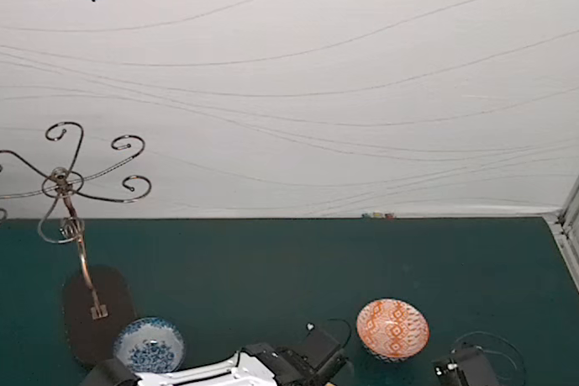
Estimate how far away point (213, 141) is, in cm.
112.5
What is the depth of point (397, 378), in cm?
100.2
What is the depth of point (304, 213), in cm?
125.9
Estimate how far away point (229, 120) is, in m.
1.106
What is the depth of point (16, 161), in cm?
86.2
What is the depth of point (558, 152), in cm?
116.5
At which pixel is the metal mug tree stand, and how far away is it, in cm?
(65, 186), 83.9 cm
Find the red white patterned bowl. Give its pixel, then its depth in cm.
(392, 328), 105.9 cm
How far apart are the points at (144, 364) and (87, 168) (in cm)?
33.7
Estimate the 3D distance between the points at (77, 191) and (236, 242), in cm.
42.2
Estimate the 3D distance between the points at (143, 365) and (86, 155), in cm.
35.1
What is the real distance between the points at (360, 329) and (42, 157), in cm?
55.9
